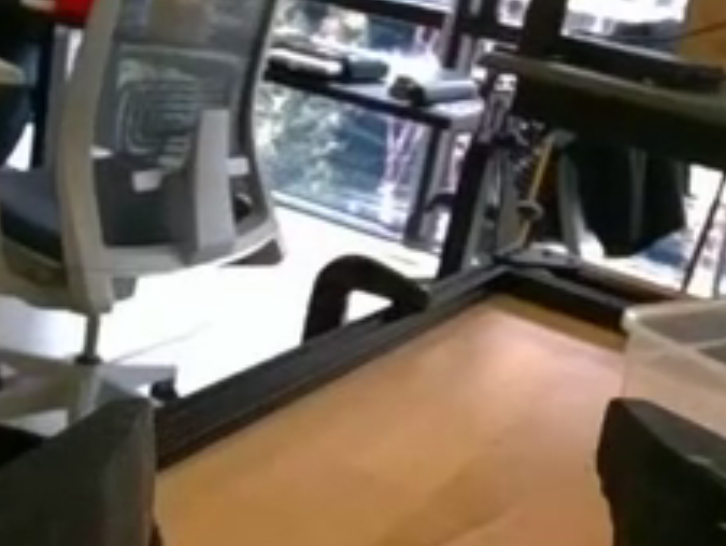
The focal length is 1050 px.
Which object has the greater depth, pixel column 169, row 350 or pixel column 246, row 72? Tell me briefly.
The more distant is pixel column 169, row 350.

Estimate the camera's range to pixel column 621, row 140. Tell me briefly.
It's 45.9 in away.

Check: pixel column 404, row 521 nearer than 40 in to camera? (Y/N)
Y.

